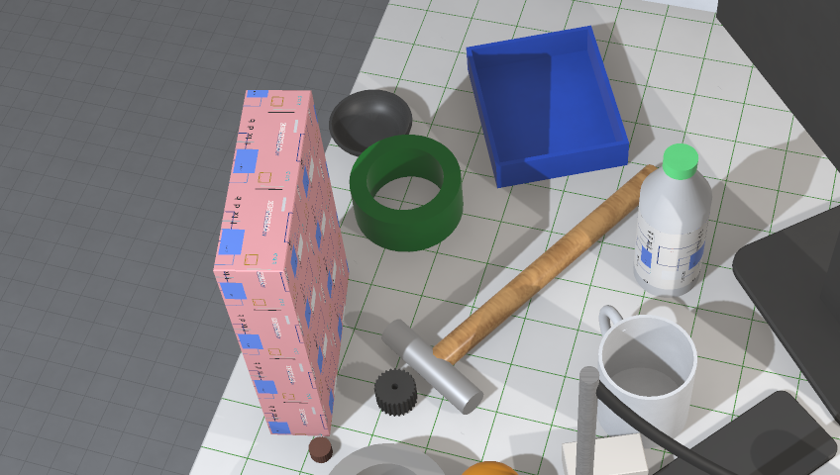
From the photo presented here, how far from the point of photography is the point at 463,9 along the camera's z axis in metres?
1.59

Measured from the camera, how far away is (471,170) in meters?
1.46

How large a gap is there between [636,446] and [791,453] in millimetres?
139

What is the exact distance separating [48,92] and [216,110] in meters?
0.32

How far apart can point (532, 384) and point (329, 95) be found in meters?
1.32

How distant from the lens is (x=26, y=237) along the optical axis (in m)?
2.43

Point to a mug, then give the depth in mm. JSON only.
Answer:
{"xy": [647, 371], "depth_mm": 1311}

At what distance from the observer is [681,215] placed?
1.25m

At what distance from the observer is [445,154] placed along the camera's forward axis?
141.5cm

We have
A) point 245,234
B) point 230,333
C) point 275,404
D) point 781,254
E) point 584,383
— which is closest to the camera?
point 584,383

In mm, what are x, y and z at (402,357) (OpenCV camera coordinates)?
(-16, 112, 1327)

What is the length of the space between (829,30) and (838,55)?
0.02 m

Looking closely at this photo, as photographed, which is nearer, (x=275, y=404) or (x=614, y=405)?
(x=614, y=405)

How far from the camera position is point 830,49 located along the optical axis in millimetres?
1193

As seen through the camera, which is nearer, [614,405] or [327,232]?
[614,405]

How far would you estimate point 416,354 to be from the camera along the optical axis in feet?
4.31

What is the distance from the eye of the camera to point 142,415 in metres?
2.22

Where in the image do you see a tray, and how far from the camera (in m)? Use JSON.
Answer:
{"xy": [546, 107], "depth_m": 1.497}

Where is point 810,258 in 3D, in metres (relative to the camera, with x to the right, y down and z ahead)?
(0.373, 0.020, 1.360)
